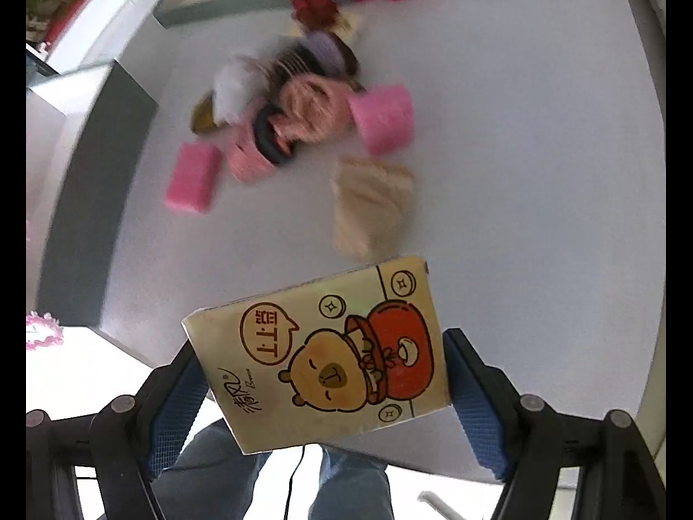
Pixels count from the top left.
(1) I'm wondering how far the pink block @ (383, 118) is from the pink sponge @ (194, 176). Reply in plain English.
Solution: 19.4 cm
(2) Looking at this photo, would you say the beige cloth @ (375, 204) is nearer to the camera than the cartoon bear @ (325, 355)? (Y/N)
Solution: N
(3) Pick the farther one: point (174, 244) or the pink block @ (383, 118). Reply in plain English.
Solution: Point (174, 244).
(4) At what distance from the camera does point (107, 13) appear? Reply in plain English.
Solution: I'd estimate 109.8 cm.
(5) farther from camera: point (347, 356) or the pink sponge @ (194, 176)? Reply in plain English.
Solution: The pink sponge @ (194, 176), it's more distant.
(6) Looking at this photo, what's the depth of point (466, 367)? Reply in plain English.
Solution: Roughly 9.1 cm.
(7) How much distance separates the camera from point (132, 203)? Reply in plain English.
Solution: Point (132, 203) sits about 33.1 cm away.
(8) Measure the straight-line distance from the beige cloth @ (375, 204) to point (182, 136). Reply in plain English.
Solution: Estimated: 23.6 cm.
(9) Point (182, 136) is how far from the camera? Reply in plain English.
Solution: Around 33.8 cm.
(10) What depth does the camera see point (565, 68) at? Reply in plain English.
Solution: It's 31.4 cm away.
